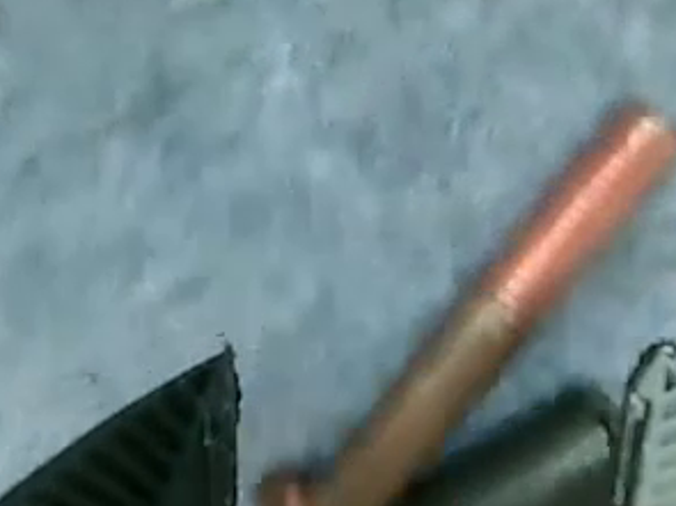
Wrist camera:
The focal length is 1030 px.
depth at the copper bolt at (482, 342) - 0.130 m
estimated 3D distance, point (271, 305) to the copper bolt at (482, 342) - 0.028 m
point (60, 156) z-depth - 0.126 m
depth reading for point (406, 250) - 0.131 m
point (63, 147) depth - 0.126 m
lens-to-point (271, 305) distance - 0.135 m
